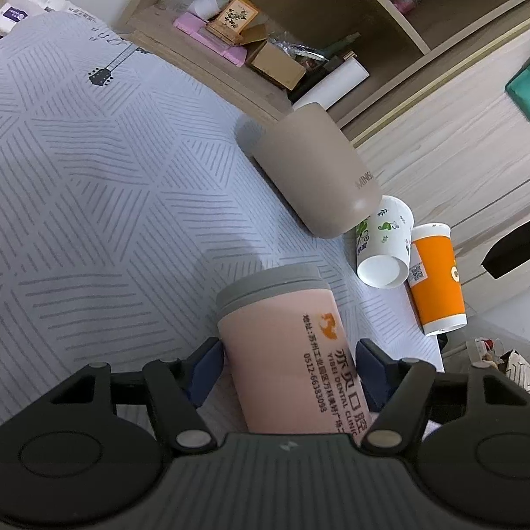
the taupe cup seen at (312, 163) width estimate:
7.1 cm
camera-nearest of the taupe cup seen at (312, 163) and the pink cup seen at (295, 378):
the pink cup
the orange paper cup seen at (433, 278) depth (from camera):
37.9 cm
